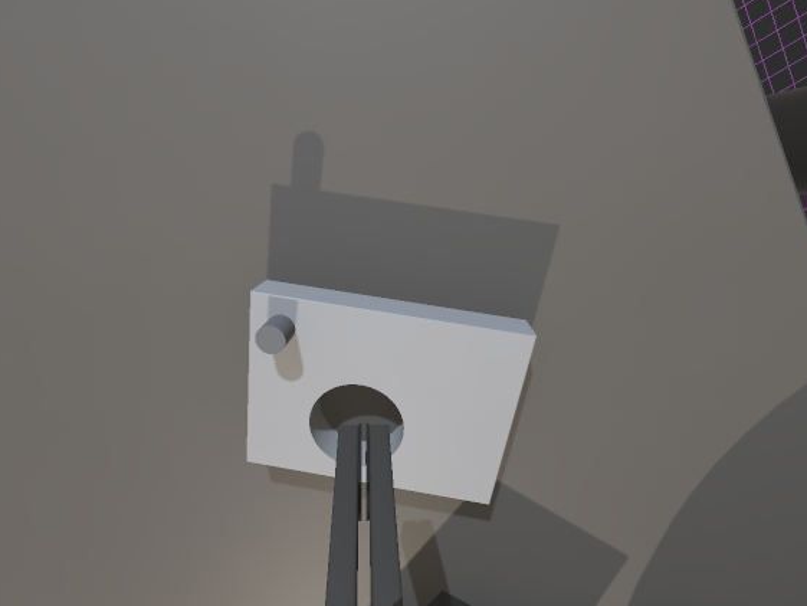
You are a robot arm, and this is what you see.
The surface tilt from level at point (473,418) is 0 degrees.
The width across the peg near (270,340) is 1 centimeter.
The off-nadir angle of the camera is 18 degrees.
